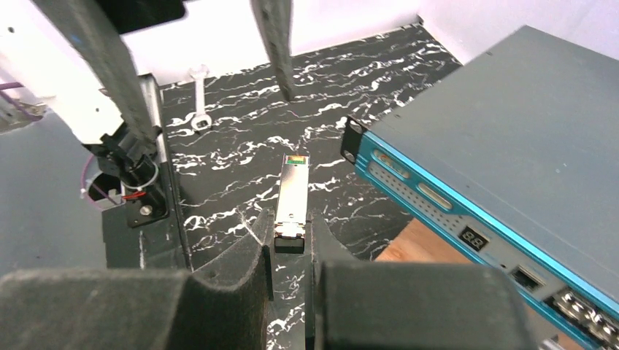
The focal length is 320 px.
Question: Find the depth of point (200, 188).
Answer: 23 in.

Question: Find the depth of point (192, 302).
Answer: 2 in.

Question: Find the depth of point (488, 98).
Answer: 10 in.

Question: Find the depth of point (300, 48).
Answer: 32 in.

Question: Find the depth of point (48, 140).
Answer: 26 in.

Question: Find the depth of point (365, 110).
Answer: 27 in.

